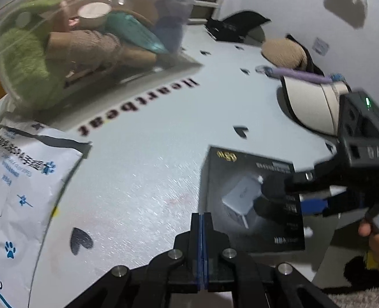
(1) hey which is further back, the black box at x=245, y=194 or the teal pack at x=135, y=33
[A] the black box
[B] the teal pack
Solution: [B]
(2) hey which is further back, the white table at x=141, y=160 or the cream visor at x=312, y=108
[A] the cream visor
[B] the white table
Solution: [A]
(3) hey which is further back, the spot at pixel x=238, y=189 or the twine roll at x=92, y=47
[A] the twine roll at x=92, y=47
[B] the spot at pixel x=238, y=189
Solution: [A]
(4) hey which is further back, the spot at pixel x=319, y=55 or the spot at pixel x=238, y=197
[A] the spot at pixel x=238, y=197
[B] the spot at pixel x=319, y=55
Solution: [B]
